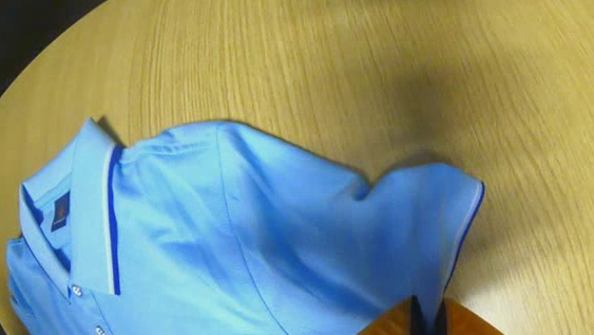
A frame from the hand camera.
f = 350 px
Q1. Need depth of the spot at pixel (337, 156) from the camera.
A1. 17.3 cm

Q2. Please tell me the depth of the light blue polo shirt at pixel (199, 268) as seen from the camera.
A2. 18.1 cm

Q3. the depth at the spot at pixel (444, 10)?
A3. 17.3 cm

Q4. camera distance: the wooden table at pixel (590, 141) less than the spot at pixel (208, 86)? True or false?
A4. true

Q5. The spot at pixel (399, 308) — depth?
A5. 12.7 cm

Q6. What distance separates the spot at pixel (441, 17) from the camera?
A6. 17.3 cm

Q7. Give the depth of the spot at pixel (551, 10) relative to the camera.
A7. 15.1 cm

